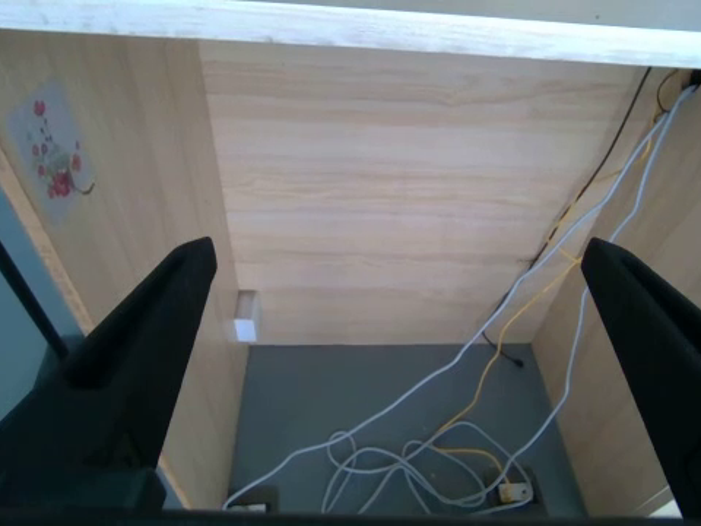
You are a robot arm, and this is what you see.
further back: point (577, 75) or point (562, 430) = point (562, 430)
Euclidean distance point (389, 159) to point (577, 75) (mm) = 353
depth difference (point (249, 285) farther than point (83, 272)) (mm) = 697
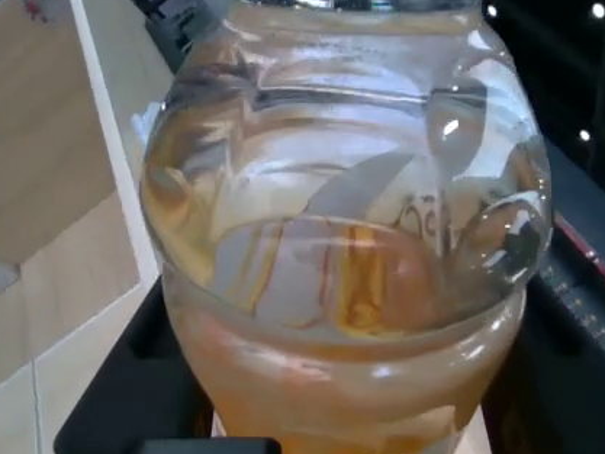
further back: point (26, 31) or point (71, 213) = point (71, 213)
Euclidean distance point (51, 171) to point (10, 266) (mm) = 378
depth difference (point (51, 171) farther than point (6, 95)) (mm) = 172
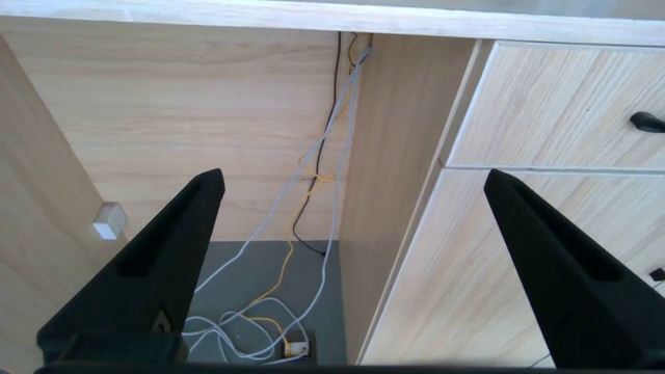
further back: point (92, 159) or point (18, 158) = point (92, 159)
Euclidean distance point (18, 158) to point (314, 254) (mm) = 879
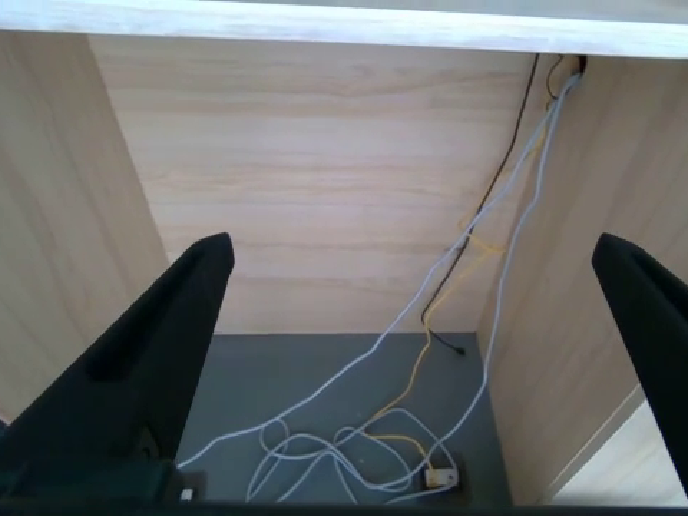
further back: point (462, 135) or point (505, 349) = point (505, 349)
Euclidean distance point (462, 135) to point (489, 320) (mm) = 525
